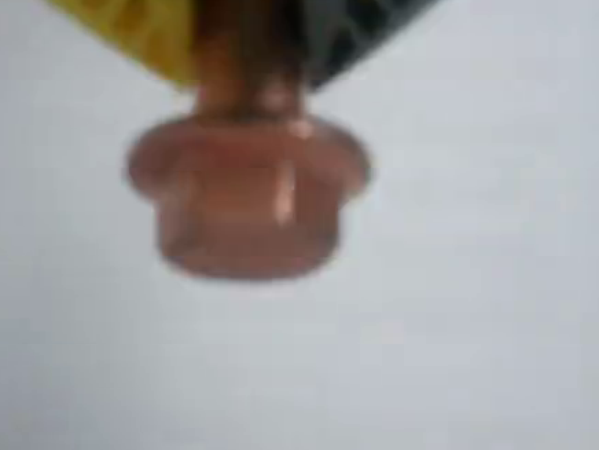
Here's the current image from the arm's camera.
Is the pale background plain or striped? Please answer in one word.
Plain.
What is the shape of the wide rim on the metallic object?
The rim is rounded, like a disc that flares outwards.
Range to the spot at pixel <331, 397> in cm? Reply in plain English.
I'd say 24.6 cm.
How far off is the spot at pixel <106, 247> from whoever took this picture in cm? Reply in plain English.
I'd estimate 26.4 cm.
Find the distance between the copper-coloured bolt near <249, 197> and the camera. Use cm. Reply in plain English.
About 8.0 cm from the camera.
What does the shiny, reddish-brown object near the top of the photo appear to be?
It appears to be a flanged bolt.
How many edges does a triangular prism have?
Nine edges.
